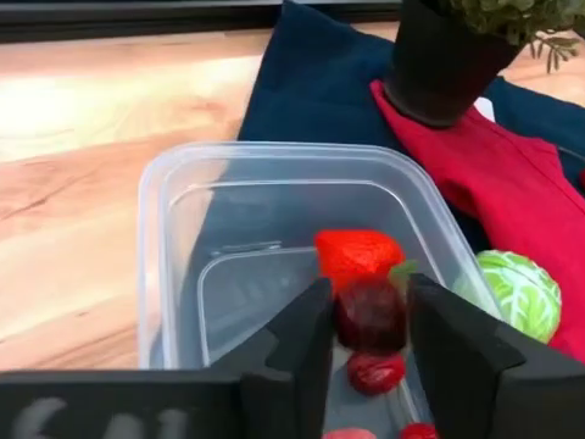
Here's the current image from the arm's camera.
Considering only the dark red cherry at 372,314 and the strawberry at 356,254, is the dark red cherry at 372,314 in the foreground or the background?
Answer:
the foreground
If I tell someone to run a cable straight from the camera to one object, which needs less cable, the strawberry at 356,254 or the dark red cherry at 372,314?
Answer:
the dark red cherry
